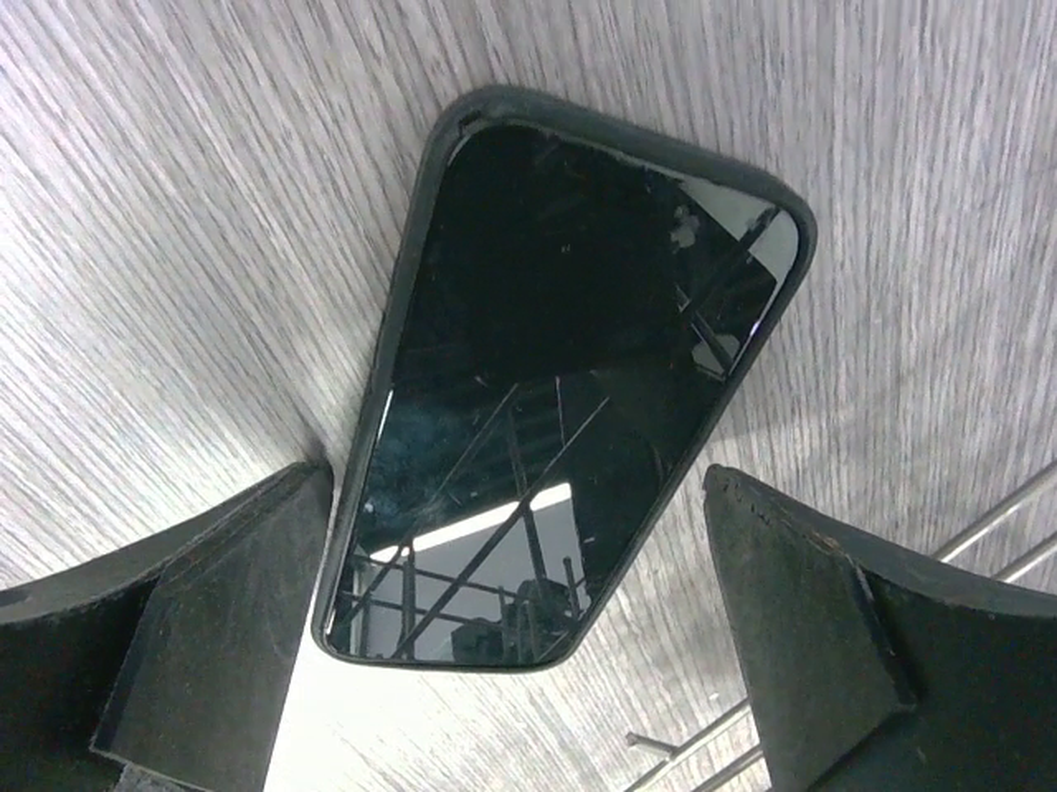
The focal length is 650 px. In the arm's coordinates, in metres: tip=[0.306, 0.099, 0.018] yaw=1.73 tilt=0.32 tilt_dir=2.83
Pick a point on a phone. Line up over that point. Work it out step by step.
Phone: pixel (560, 380)
Going straight down, the gripper lands at: (515, 478)
Error right in the image ~ 0.010 m
Error up in the image ~ 0.028 m
Image right, in the arm's axes = (cos(yaw), sin(yaw)) = (cos(1.73), sin(1.73)) = (-0.159, 0.987)
Image up, in the arm's axes = (-sin(yaw), cos(yaw)) = (-0.987, -0.159)
Move = error right * image right + error up * image up = 0.010 * (-0.159, 0.987) + 0.028 * (-0.987, -0.159) = (-0.029, 0.005) m
Goal = tip + move = (0.306, 0.099) + (-0.029, 0.005) = (0.277, 0.104) m
Length of the move = sqrt((-0.029)**2 + 0.005**2) = 0.029 m
Lined up before moving (within 0.02 m)? 0.029 >= 0.02, so no
